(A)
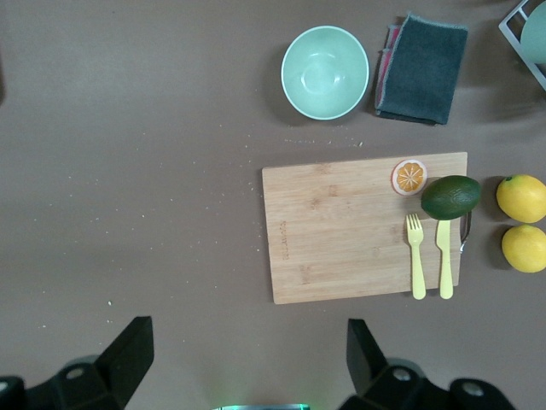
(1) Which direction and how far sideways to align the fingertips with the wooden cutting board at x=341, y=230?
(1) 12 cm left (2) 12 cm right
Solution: 2
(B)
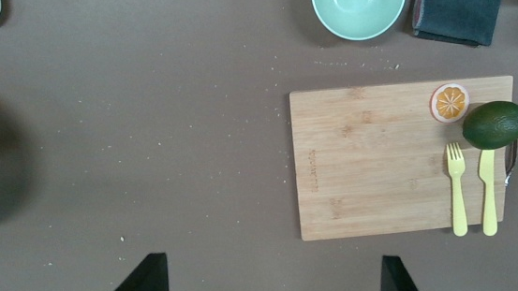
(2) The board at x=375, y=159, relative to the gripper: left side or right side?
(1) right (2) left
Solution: 1
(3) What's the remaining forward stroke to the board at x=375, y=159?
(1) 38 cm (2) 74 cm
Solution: 1
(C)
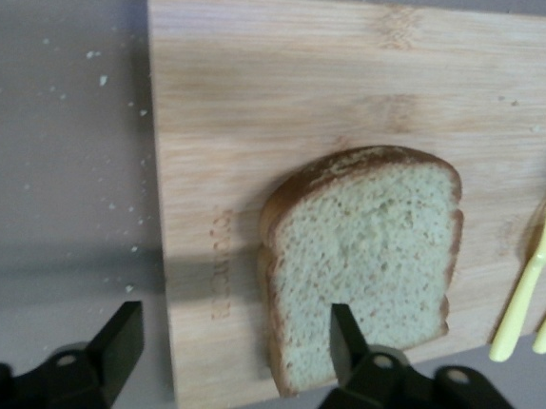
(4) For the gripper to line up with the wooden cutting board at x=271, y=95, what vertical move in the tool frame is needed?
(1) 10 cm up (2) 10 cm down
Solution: 1
